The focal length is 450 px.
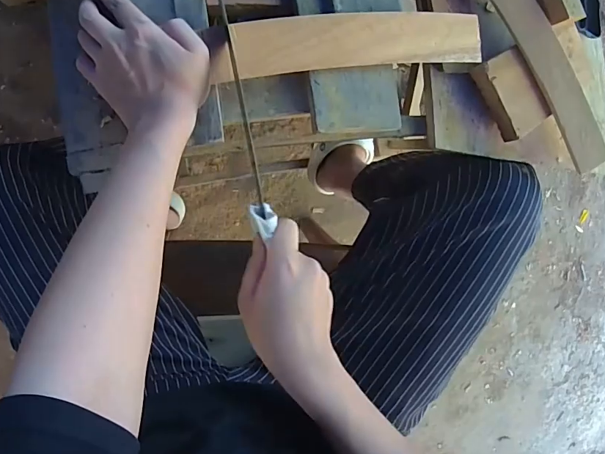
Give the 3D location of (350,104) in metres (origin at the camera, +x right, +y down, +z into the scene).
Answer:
(0.044, -0.107, 0.383)

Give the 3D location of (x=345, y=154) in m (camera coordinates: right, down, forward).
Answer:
(0.079, -0.132, 0.812)

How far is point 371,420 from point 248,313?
0.438 feet

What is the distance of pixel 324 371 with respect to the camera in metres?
0.326

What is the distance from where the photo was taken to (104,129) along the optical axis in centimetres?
39.7

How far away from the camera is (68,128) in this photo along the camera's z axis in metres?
0.391

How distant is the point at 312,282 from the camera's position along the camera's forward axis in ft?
1.084

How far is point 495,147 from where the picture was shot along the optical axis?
46.7 centimetres

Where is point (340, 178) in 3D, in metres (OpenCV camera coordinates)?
(0.066, -0.084, 0.780)

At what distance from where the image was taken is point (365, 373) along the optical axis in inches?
17.75

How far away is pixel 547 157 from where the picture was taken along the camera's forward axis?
48.4 cm

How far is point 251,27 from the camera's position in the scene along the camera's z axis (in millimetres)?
340

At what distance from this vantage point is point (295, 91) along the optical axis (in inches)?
15.25

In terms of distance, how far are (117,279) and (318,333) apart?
0.572ft

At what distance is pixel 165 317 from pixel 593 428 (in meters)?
1.910
